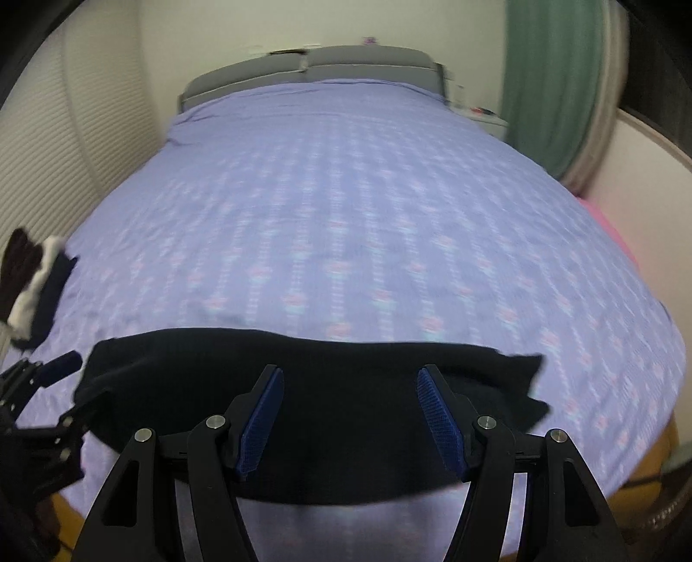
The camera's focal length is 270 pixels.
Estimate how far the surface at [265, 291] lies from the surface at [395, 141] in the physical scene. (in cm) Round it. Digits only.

61

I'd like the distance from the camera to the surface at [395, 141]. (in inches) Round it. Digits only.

26

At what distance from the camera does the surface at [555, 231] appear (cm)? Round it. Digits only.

39

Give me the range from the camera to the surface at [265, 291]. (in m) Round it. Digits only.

0.32

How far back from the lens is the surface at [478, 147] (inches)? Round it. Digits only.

27

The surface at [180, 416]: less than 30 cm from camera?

yes

